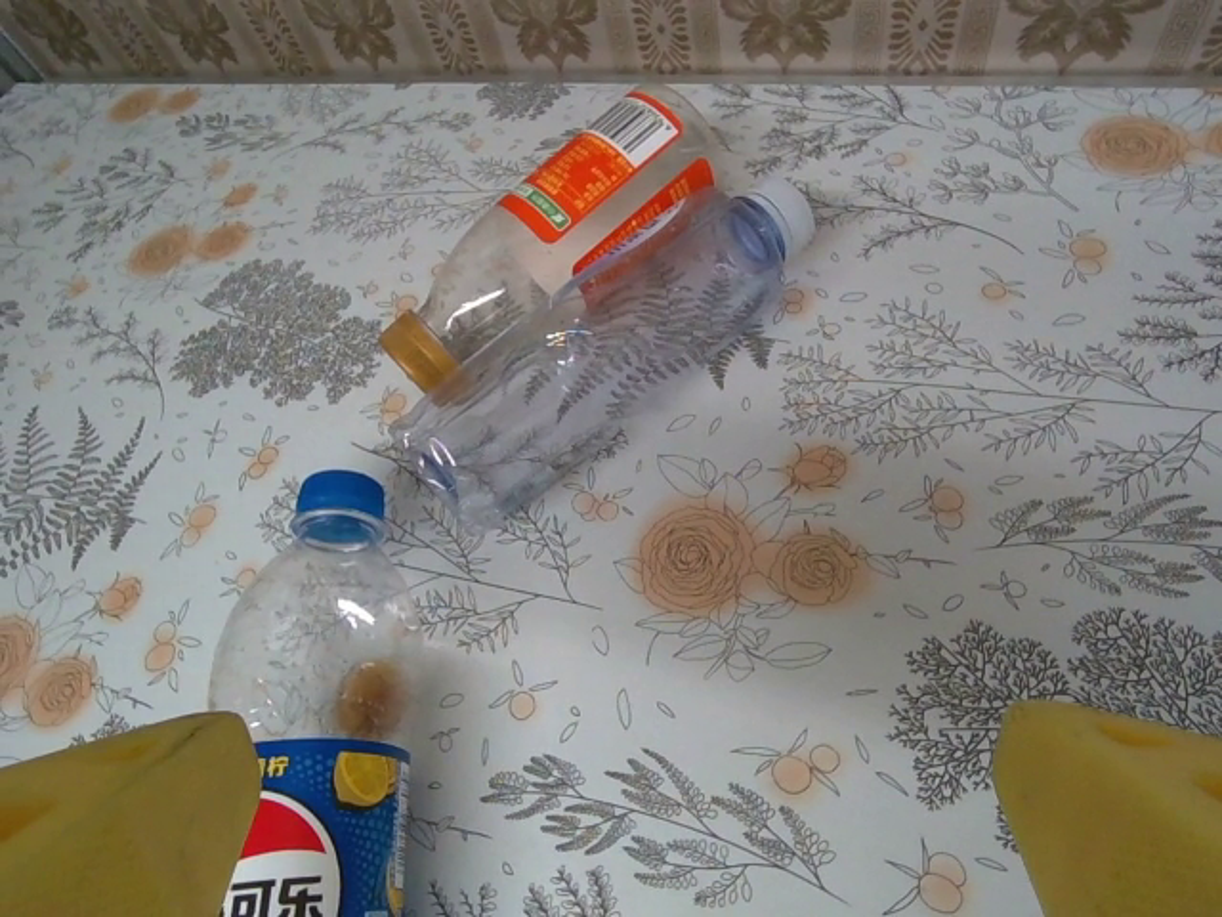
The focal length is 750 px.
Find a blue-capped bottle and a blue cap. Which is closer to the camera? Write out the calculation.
Blue-capped bottle: at (316, 663), depth ≈ 21.7 cm
Blue cap: at (337, 488), depth ≈ 25.6 cm
Comparison: 21.7 < 25.6
Answer: blue-capped bottle
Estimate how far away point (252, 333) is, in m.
0.375
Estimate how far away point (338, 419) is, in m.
0.333
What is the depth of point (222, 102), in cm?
50.2
